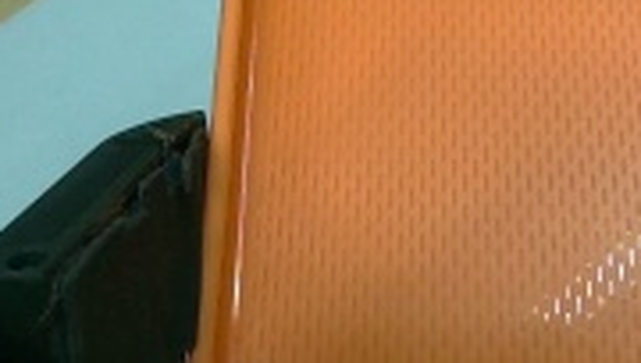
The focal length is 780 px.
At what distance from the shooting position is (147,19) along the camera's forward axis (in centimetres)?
35.6

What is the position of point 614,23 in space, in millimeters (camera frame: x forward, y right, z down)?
(96, 38, -21)

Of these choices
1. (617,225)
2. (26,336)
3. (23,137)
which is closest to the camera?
(26,336)

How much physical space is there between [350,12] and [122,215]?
4.2 cm

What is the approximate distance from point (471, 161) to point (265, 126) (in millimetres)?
27

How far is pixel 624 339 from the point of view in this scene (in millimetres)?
86

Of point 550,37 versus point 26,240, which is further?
point 550,37

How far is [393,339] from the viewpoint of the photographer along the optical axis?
0.09 metres

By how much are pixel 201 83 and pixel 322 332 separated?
242 mm

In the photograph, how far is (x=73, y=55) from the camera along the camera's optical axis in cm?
35.7

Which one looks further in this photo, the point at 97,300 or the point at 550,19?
the point at 550,19

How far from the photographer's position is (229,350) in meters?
0.09

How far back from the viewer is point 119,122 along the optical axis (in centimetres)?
32.4

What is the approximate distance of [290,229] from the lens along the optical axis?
9.7cm

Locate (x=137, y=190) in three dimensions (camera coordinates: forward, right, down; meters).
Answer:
(0.083, -0.018, 0.001)

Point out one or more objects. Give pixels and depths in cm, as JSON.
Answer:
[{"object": "orange phone case", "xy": [511, 151], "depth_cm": 9.5}]

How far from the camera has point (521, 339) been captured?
88mm
